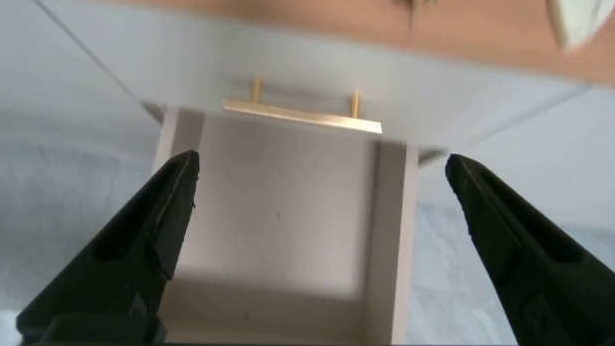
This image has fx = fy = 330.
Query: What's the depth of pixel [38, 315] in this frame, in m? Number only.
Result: 0.063
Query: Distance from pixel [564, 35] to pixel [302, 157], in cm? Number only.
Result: 42.6
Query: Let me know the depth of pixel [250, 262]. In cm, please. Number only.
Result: 55.9
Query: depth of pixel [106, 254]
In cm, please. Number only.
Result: 8.1
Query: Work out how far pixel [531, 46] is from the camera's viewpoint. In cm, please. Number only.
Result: 21.5
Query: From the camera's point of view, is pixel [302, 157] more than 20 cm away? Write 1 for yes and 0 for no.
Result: 1
